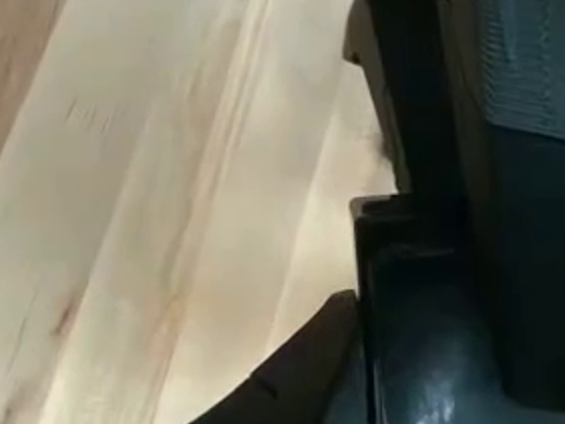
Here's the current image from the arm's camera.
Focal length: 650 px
Input: Which is nearer in depth, pixel (509,380) or pixel (224,418)?
a: pixel (509,380) b: pixel (224,418)
Output: b
Input: Say which is nearer to the lens: pixel (131,332) or pixel (547,27).
a: pixel (131,332) b: pixel (547,27)
Output: b
Input: Is pixel (352,354) set back farther from the camera than pixel (35,292)?
a: Yes b: No
Output: b
Input: How far apart are pixel (224,418) and pixel (509,380) in real space, point to point?
a: 0.04 m b: 0.02 m
Output: a
